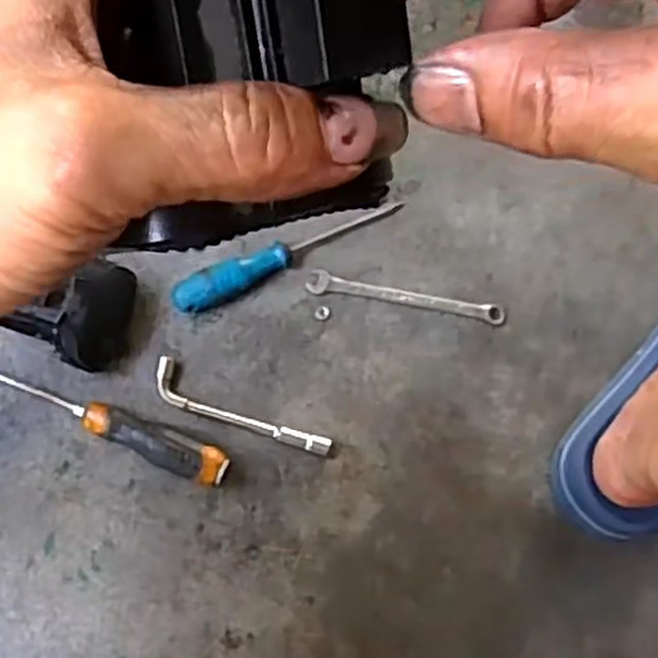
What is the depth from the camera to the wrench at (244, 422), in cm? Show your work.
Edge pixels: (156, 368), (329, 457)
Physical size across the view ≈ 15.0 cm
Size in the image = sqrt((329 - 156)^2 + (457 - 368)^2) = 195 px
Focal length ≈ 820 px
Distance = focal length * physical size / size in the image = 820 * 15.0 / 195 = 63.1 cm
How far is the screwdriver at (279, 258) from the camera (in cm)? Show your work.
Edge pixels: (172, 304), (400, 203)
Physical size across the view ≈ 20.0 cm
Size in the image = sqrt((400 - 172)^2 + (304 - 203)^2) = 249 px
Distance = focal length * physical size / size in the image = 820 * 20.0 / 249 = 65.9 cm
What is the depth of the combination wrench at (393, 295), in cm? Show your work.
Edge pixels: (308, 280), (505, 315)
Physical size across the view ≈ 16.0 cm
Size in the image = sqrt((505 - 308)^2 + (315 - 280)^2) = 200 px
Distance = focal length * physical size / size in the image = 820 * 16.0 / 200 = 65.6 cm
